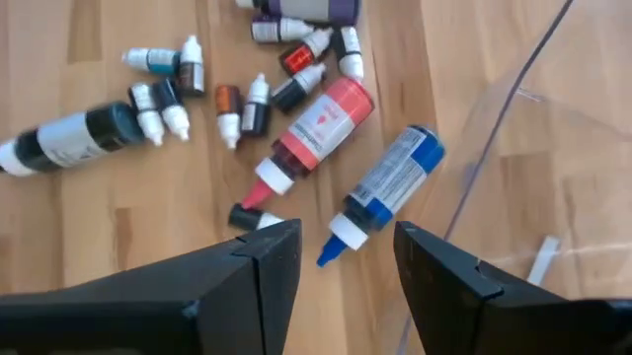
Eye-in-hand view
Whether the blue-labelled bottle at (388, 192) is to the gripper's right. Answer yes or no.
Yes

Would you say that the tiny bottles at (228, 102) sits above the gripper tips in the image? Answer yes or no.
Yes

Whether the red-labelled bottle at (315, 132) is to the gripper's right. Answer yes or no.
No

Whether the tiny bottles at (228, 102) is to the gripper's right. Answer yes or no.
No

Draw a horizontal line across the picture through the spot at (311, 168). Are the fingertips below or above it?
Below

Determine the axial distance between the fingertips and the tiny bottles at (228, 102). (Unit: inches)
About 6.1 in

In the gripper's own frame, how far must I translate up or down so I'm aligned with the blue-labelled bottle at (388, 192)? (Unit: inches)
1.1 in down

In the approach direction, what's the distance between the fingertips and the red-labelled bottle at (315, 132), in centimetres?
About 12.4 cm

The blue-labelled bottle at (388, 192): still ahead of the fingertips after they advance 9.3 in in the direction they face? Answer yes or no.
No

